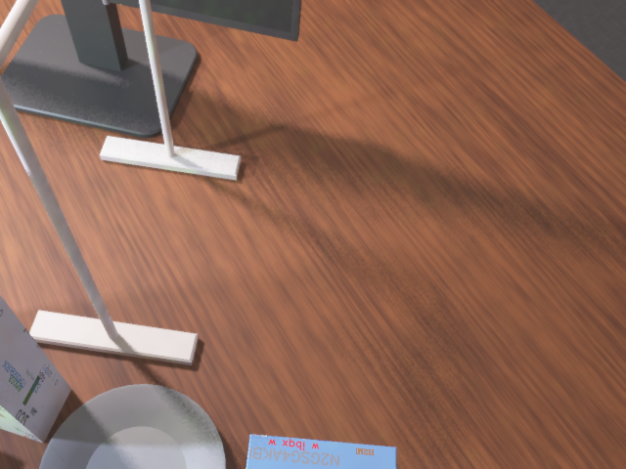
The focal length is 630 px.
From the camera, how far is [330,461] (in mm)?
405

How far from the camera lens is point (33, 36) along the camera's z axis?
0.822 meters

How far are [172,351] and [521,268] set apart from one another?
39.1 centimetres

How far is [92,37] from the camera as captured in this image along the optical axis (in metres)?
0.763

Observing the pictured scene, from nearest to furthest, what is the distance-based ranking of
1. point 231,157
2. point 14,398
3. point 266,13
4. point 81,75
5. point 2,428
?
point 14,398 < point 2,428 < point 266,13 < point 231,157 < point 81,75

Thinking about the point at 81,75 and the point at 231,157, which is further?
the point at 81,75

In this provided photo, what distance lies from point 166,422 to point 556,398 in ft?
1.252

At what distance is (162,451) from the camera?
0.570m

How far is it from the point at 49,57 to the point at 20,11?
20.01 inches

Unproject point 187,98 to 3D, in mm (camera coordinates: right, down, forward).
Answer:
(-160, -173, 801)

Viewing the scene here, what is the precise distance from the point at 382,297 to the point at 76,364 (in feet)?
1.036

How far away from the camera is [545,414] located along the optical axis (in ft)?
2.040

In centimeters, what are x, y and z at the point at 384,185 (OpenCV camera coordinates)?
(8.6, -5.9, 75.4)

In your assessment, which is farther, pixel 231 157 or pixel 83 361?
pixel 231 157

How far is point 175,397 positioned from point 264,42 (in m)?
0.506

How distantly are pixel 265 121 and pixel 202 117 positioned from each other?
0.078 m

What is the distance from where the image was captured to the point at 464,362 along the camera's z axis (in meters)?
0.643

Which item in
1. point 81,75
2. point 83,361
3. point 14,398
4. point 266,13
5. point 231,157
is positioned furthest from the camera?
point 81,75

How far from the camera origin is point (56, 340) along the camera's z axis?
0.609 meters

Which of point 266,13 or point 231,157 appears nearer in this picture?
point 266,13

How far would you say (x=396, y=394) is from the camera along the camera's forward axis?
62.0 cm

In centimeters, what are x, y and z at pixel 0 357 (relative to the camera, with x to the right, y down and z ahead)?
(-22.3, 8.8, 45.0)

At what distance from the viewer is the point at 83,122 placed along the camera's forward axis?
75.7 cm
